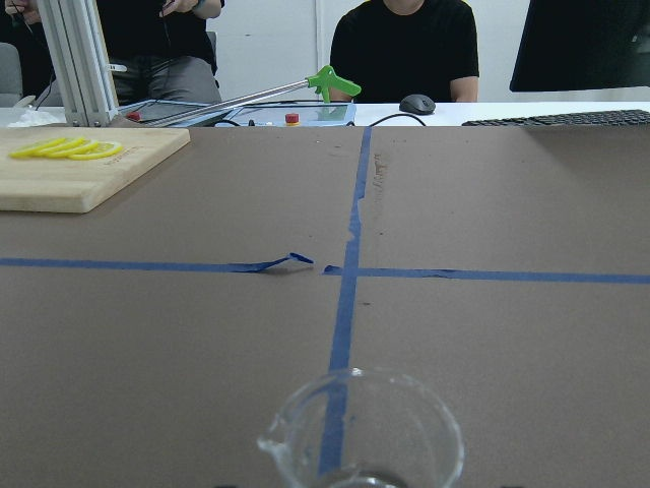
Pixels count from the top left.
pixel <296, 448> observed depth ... 0.193m.
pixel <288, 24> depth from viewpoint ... 2.376m.
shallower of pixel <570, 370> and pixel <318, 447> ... Pixel <318, 447>.
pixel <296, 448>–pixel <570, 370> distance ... 0.139m.
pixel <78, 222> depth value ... 0.402m.
